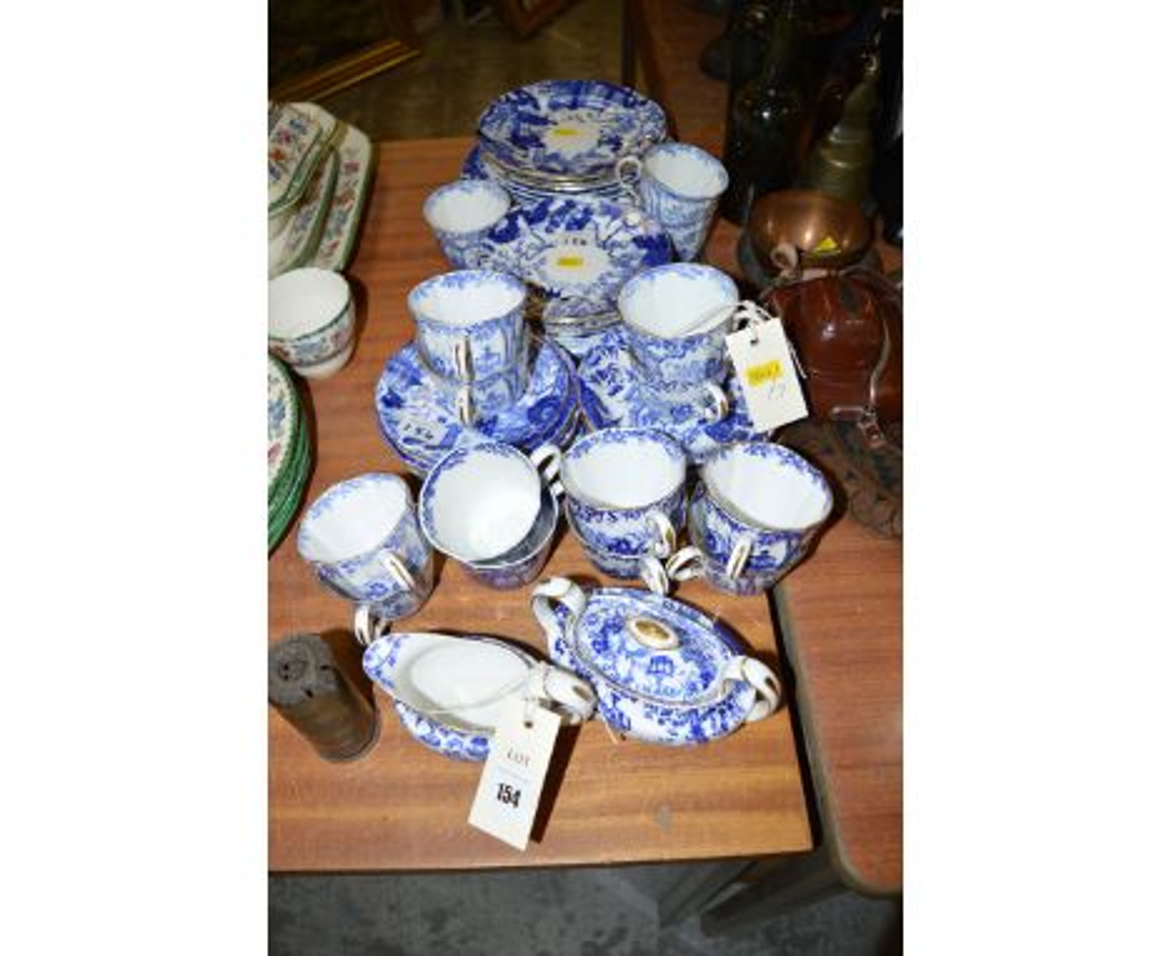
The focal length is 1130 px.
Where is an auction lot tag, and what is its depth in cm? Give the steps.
Pixel: (514, 772)
Edge pixels: (499, 839), (531, 704)
Span in the image = √((531 − 499)² + (839 − 704)²) = 139 px
True span ≈ 7.9 cm
Depth = focal length × true span ÷ span in the image = 1130 × 7.9 ÷ 139 = 64.2 cm
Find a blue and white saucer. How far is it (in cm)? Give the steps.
Pixel: (441, 424)
Edge pixels: (379, 416), (576, 404)
Span in the image = √((576 − 379)² + (416 − 404)²) = 197 px
True span ≈ 14.5 cm
Depth = focal length × true span ÷ span in the image = 1130 × 14.5 ÷ 197 = 83.2 cm
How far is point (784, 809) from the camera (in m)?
0.691
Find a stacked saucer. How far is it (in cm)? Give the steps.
Pixel: (474, 374)
Edge pixels: (379, 424), (539, 339)
Span in the image = √((539 − 379)² + (424 − 339)²) = 181 px
True span ≈ 13.2 cm
Depth = focal length × true span ÷ span in the image = 1130 × 13.2 ÷ 181 = 82.4 cm
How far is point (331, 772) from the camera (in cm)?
70.8
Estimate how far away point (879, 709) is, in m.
0.729
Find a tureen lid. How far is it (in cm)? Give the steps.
Pixel: (651, 646)
Edge pixels: (576, 621), (724, 671)
Span in the image = √((724 − 576)² + (671 − 621)²) = 156 px
True span ≈ 9.7 cm
Depth = focal length × true span ÷ span in the image = 1130 × 9.7 ÷ 156 = 70.3 cm
